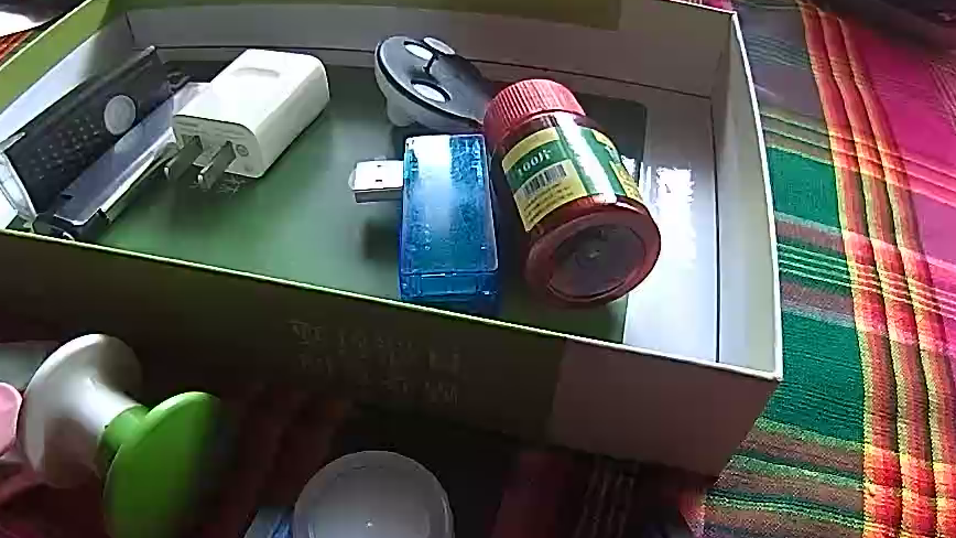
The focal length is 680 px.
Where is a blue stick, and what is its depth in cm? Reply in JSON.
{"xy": [452, 225], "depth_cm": 15.5}
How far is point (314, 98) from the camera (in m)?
0.198
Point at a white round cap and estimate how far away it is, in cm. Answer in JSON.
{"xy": [375, 534], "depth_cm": 10.9}
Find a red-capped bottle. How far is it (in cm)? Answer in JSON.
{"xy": [567, 192], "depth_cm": 13.7}
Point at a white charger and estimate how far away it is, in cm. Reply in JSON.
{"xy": [248, 115], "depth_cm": 17.7}
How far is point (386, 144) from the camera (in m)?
0.198
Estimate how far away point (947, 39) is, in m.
0.267
